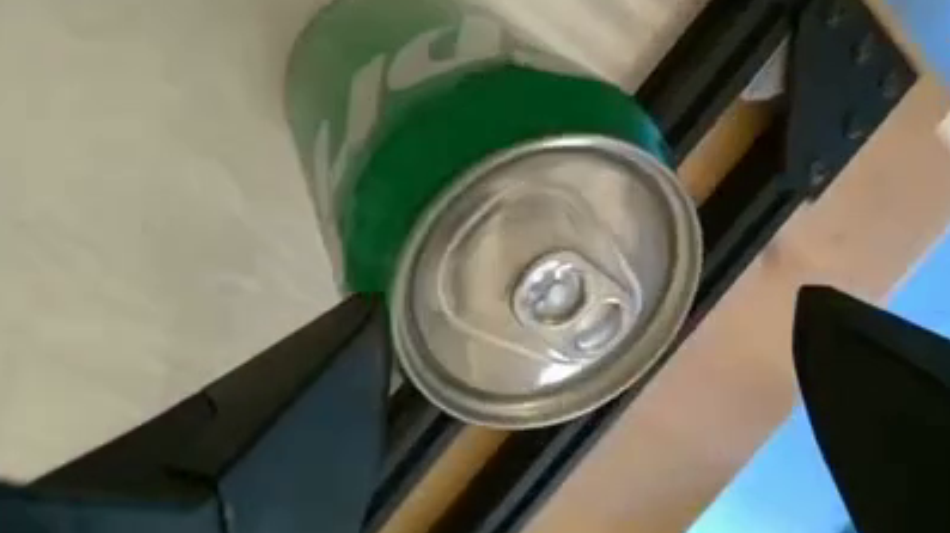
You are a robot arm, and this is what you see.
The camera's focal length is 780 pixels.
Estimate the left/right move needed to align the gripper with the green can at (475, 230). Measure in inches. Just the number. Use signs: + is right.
-0.7
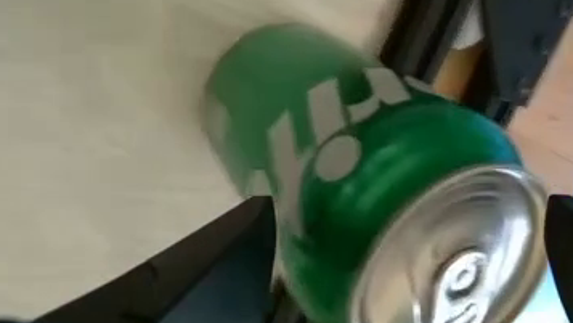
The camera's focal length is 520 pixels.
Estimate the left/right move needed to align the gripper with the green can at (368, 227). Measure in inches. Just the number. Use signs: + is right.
-0.4
